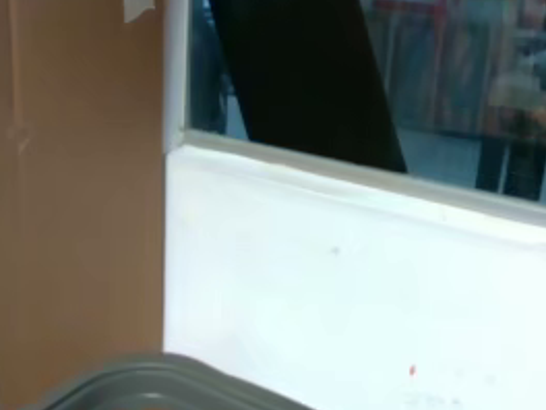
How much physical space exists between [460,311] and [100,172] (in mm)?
425

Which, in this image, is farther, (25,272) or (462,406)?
(462,406)

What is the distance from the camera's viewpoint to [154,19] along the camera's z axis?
783mm

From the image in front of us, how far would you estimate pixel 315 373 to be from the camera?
2.774ft

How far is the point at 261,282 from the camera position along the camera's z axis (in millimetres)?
851

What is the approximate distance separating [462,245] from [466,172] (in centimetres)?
8.2

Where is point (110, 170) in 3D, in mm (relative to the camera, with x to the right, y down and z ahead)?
(-185, -40, 779)

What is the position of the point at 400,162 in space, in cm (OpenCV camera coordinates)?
(14.7, -5.0, 76.6)

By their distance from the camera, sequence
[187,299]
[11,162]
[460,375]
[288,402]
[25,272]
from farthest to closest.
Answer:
[187,299] > [460,375] > [25,272] > [11,162] > [288,402]

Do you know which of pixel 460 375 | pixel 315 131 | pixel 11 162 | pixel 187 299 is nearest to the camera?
pixel 11 162

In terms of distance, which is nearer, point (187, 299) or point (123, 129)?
point (123, 129)

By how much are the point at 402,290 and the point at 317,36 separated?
1.012 feet

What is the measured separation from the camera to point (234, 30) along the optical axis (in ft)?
2.722

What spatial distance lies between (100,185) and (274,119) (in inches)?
8.78

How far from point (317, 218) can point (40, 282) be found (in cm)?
30.9

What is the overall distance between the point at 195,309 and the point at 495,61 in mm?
500

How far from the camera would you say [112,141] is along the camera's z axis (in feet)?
2.518

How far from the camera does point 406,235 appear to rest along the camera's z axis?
0.737 metres

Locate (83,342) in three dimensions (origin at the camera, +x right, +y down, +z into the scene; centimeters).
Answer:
(-21.8, 15.7, 80.5)

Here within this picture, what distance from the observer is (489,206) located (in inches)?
27.96

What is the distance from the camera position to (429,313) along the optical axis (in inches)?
29.46

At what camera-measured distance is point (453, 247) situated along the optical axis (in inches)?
28.07

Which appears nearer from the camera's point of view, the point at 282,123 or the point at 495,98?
the point at 495,98
